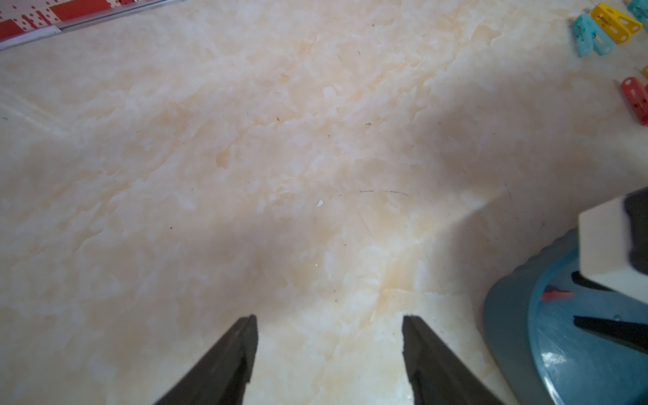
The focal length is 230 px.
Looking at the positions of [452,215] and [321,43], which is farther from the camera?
[321,43]

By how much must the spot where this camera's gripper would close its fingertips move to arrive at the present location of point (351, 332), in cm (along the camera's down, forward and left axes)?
(5.2, 9.1, -2.0)

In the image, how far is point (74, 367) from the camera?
177 millimetres

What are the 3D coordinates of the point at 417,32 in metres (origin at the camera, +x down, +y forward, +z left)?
(-0.196, 0.285, -0.113)

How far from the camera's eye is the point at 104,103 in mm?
249

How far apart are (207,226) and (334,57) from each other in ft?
0.741

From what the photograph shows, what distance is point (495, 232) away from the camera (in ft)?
0.696

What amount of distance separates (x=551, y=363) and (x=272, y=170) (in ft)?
0.920

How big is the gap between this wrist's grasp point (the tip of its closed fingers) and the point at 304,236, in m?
0.117

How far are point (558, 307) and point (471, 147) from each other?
0.151 m

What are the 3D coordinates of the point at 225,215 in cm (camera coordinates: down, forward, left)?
(1.4, 21.4, 9.6)

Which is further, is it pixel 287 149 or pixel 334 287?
pixel 287 149

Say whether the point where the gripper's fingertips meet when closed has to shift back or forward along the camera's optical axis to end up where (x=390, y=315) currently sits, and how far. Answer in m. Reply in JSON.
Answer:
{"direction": "forward", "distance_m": 0.095}

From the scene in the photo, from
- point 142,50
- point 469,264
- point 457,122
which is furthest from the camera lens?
point 142,50

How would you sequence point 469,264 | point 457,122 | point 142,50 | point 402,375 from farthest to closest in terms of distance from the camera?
point 142,50
point 457,122
point 469,264
point 402,375

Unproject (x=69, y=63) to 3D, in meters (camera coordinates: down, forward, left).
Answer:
(-0.148, 0.265, 0.301)

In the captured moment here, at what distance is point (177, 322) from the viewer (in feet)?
0.613

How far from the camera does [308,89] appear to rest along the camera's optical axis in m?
0.257

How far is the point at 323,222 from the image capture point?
0.698 feet

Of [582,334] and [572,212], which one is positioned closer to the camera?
[582,334]

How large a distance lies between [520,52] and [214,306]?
426 millimetres

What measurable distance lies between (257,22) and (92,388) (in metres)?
0.373

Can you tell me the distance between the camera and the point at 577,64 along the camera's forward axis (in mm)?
273

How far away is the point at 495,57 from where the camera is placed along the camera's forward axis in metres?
0.275

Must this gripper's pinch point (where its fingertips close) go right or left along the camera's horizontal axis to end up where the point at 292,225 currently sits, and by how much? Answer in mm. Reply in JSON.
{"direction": "left", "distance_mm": 32}

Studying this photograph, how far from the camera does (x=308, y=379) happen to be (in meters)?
0.176
